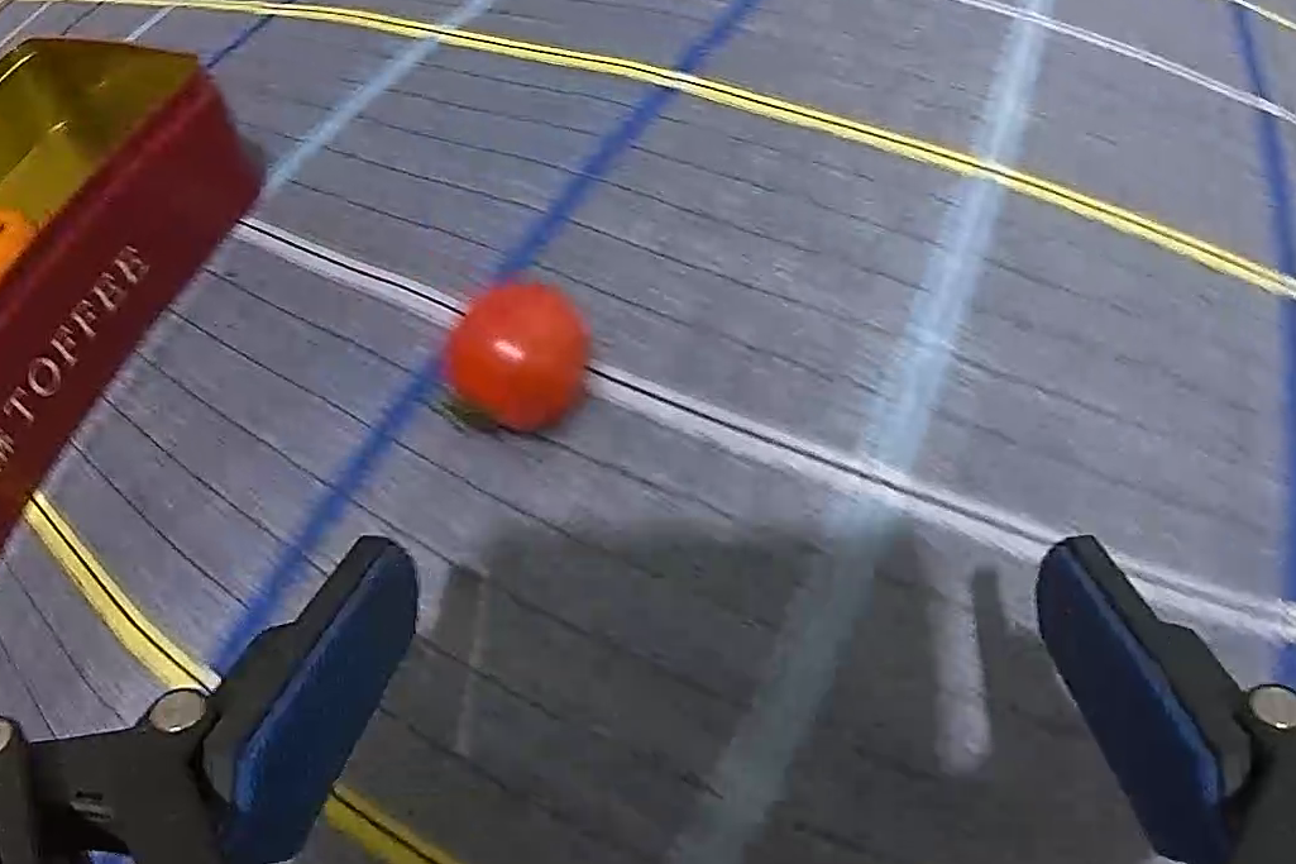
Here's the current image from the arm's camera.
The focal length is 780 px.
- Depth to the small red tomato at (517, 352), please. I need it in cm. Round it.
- 15 cm
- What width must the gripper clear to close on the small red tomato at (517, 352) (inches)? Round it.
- 1 in
